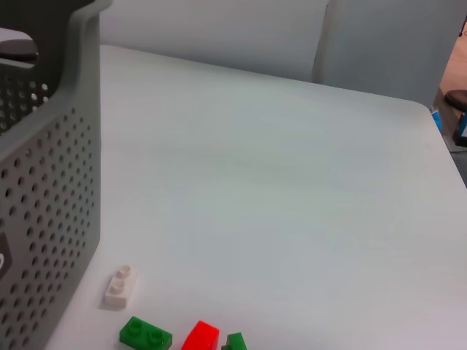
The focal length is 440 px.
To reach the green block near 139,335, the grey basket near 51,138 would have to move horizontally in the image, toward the right.
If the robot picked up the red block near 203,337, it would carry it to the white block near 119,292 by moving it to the left in the frame.
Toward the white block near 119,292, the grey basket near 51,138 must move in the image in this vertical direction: down.
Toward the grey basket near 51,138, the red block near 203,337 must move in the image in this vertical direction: up.
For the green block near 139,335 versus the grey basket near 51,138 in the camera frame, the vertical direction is down.
